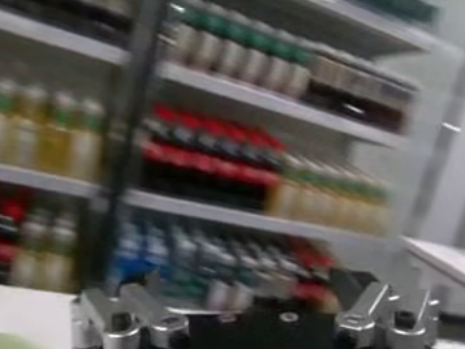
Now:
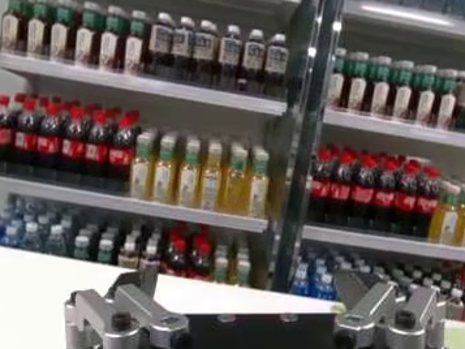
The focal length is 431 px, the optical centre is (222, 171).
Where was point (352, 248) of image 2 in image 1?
[187, 218]
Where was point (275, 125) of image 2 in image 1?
[112, 75]
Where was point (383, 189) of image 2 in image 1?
[225, 158]
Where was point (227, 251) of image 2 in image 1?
[44, 217]
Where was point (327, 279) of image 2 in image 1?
[158, 251]
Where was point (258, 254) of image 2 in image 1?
[81, 221]
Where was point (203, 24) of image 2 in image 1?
out of view
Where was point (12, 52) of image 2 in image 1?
out of view
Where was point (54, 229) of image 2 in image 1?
out of view
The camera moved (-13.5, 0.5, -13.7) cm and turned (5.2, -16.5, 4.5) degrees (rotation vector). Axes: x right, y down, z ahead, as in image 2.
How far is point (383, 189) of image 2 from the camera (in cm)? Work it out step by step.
Same point in image 1: (225, 158)
Lens distortion: small
Corrected for the turn = (225, 158) rotated by (-5.2, 16.5, -4.5) degrees = (353, 192)
Parallax in x = 353 - 383 = -30 px
Pixels from centre = 353 - 222 = 131 px
Depth = (focal length × move right - pixels from centre × move ahead) / parallax = (431 × (-13.5) - 131 × (-13.7)) / (-30) = (-5818.5 - (-1794.7)) / (-30) = -4023.8 / (-30) = 134.1 cm
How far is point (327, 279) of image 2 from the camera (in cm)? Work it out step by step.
Same point in image 1: (158, 251)
Lens distortion: small
Corrected for the turn = (158, 251) rotated by (-5.2, 16.5, -4.5) degrees = (291, 293)
Parallax in x = 291 - 327 = -36 px
Pixels from centre = 291 - 222 = 69 px
Depth = (focal length × move right - pixels from centre × move ahead) / parallax = (431 × (-13.5) - 69 × (-13.7)) / (-36) = (-5818.5 - (-945.3)) / (-36) = -4873.2 / (-36) = 135.4 cm
